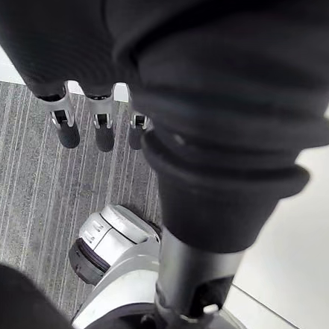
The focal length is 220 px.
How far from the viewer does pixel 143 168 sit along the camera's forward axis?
609 millimetres

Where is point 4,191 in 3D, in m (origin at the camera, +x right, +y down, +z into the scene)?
(-0.413, 0.069, 0.551)

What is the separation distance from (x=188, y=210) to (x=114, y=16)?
56 mm

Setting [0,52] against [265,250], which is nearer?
[265,250]

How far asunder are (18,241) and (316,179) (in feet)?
2.06

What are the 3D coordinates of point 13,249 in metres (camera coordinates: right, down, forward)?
(-0.378, 0.214, 0.538)

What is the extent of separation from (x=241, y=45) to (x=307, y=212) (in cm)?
26.5

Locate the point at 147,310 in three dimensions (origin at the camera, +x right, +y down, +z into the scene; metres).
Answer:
(-0.009, 0.076, 0.117)

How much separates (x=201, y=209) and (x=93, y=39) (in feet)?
0.20

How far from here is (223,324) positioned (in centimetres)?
9.9

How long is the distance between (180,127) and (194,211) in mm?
25

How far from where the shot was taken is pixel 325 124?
65 millimetres

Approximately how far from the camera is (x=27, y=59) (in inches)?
2.90

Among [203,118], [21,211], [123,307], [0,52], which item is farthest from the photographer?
[21,211]

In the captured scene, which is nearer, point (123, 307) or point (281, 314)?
point (123, 307)

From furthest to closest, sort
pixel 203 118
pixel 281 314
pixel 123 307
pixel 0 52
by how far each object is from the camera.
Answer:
pixel 0 52, pixel 281 314, pixel 123 307, pixel 203 118

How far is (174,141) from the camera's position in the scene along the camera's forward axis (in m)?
0.06

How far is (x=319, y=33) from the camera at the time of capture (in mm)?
50

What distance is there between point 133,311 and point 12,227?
57.4 centimetres

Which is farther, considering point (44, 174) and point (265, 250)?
point (44, 174)

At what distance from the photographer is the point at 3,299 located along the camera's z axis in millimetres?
62

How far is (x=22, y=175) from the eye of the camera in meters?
0.56

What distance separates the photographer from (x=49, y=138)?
0.58 m
